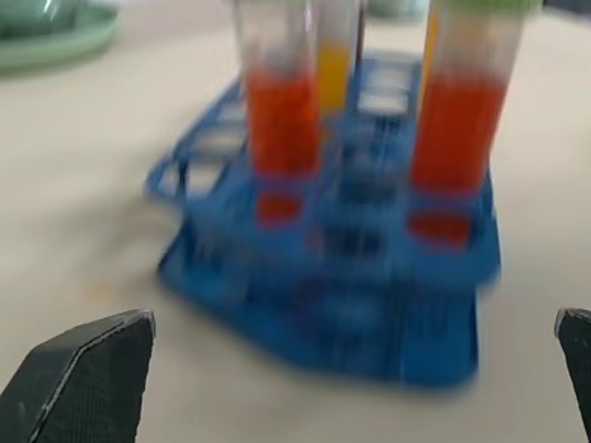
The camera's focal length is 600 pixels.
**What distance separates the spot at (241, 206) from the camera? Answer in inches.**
The spot at (241, 206) sits about 8.5 inches away.

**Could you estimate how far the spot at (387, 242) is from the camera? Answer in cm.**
The camera is 19.0 centimeters from the spot at (387, 242).

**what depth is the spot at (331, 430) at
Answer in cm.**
Looks like 17.6 centimeters.

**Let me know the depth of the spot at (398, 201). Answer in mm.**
Roughly 215 millimeters from the viewpoint.

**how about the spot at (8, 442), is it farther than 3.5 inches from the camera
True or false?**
false

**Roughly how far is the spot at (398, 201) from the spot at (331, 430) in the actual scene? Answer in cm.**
Straight line: 8.4 centimeters.

